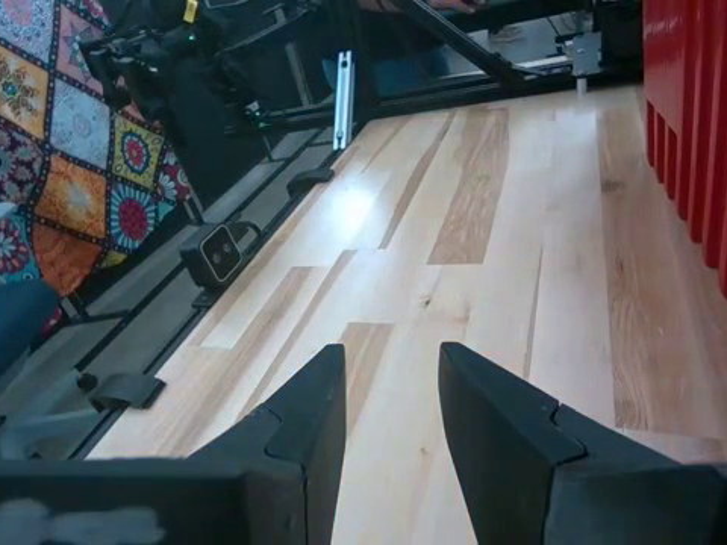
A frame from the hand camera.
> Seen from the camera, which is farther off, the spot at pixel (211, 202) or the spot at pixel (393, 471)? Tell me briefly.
The spot at pixel (211, 202) sits farther back.
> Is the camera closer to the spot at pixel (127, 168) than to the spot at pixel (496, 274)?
nope
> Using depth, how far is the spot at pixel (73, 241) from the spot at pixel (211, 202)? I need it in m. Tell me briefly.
Around 0.95 m, point to point.
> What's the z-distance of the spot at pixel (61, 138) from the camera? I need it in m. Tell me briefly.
It's roughly 1.98 m from the lens.
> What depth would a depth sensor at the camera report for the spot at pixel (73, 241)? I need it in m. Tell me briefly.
That's 2.05 m.
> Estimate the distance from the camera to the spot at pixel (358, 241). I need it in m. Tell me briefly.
Roughly 0.48 m.
